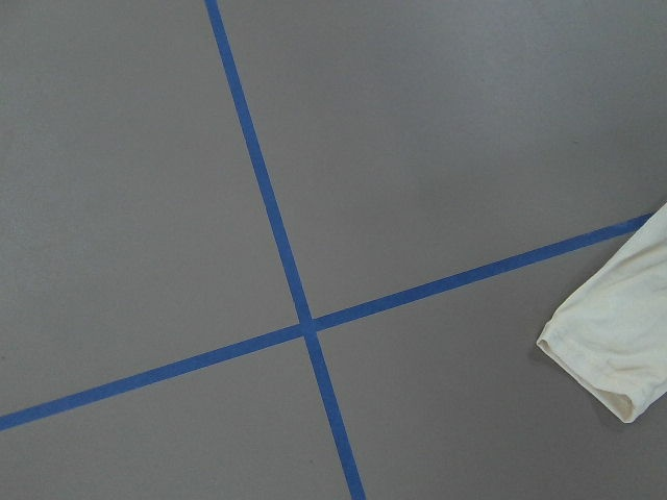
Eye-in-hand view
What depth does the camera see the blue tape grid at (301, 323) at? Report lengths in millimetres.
374 mm

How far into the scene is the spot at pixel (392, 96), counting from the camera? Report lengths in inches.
16.3 in

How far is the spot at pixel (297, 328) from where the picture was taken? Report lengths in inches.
14.7 in

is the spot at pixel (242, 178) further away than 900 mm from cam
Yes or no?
No

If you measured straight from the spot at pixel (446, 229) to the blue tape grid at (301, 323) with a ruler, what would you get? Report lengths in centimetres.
13.8 cm

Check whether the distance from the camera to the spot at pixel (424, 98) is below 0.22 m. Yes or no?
No

